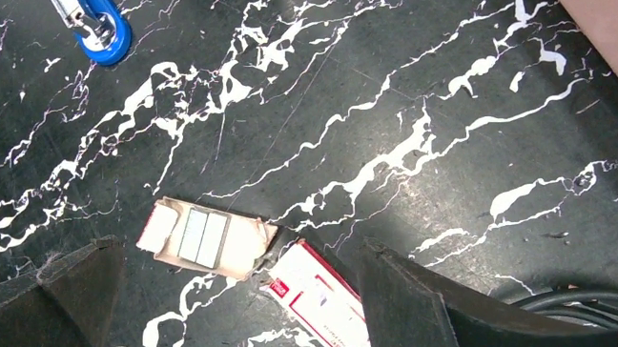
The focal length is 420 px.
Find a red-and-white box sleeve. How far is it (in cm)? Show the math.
Location: (322, 301)
Edges: (303, 327), (346, 283)
Apparent size = √((346 − 303)² + (327 − 283)²) = 62 px
Actual size ≈ 3.4 cm
Distance from the camera = focal length × actual size ÷ apparent size = 420 × 3.4 ÷ 62 = 23.0 cm
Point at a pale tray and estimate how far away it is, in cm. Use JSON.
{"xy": [202, 235], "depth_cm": 26.4}
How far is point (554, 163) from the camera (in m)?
0.216
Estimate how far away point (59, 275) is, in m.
0.103
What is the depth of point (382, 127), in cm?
24.2
